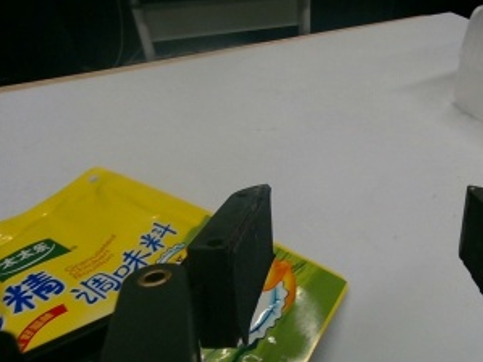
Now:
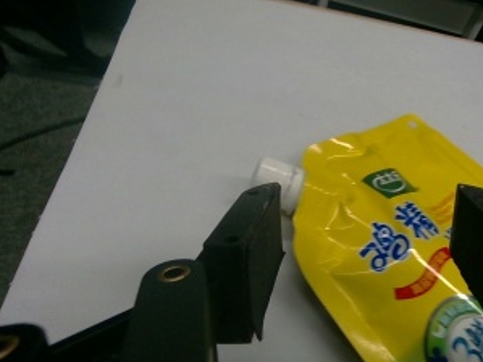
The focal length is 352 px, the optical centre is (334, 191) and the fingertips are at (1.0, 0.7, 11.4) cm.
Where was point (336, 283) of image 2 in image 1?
out of view
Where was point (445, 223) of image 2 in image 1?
[88, 274]
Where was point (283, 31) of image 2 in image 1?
out of view
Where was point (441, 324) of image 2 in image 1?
out of view
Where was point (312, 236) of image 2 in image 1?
out of view
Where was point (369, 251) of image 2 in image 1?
out of view
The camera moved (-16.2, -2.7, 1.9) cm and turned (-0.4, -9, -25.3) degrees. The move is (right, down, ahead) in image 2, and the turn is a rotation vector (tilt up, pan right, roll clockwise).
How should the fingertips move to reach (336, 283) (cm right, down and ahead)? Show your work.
In image 1: out of view, so can't triangulate
Depth by eye ≈ 14.5 cm
Right of the camera = (x - centre x) · depth / focal length = (336 - 334) · 14.5 / 352 = 0.1 cm
Down from the camera = (y - centre y) · depth / focal length = (283 - 191) · 14.5 / 352 = 3.8 cm
From the fingertips = (right, down, depth) - fingertips = (0.1, 3.8, 14.5) - (1.0, 0.7, 11.4) = (-0.9, 3.1, 3.1) cm
Between the fingers? no
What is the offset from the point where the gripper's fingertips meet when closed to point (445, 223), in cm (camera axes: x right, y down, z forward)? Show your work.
In image 1: (88, 274)
Lens distortion: small
Without the rotation = (88, 274) rotated by (0.4, 9, 25.3) degrees = (152, 173)
Disparity in x = 152 - 445 = -293 px
Pixels from centre = 152 - 334 = -182 px
Depth = (focal length · move right - pixels from centre · move ahead) / disparity = (352 · (-16.2) - (-182) · 1.9) / (-293) = (-5702.4 - (-345.8)) / (-293) = -5356.6 / (-293) = 18.3 cm
Right of the camera = (x - centre x) · depth / focal length = (445 - 334) · 18.3 / 352 = 5.8 cm
Down from the camera = (y - centre y) · depth / focal length = (223 - 191) · 18.3 / 352 = 1.7 cm
From the fingertips = (right, down, depth) - fingertips = (5.8, 1.7, 18.3) - (1.0, 0.7, 11.4) = (4.8, 1.0, 6.9) cm
Between the fingers? no
